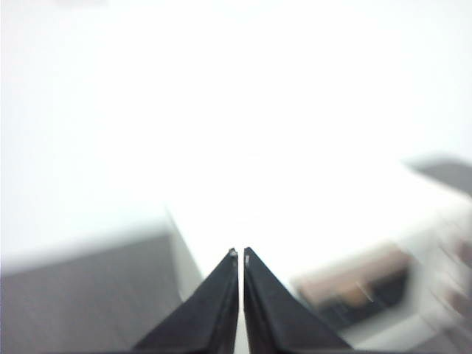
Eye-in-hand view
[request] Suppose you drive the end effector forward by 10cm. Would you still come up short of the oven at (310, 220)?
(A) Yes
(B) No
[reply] A
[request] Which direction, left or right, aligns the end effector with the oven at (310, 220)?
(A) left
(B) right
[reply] B
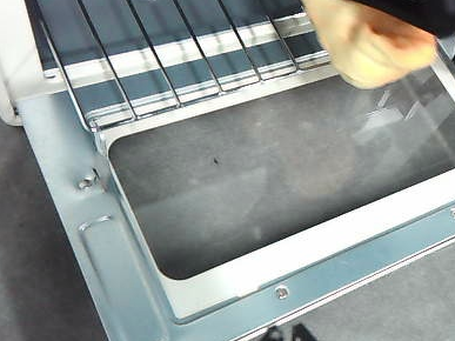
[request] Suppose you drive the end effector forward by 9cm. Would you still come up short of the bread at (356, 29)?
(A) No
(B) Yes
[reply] B
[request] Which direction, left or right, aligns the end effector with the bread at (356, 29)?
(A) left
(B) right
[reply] B
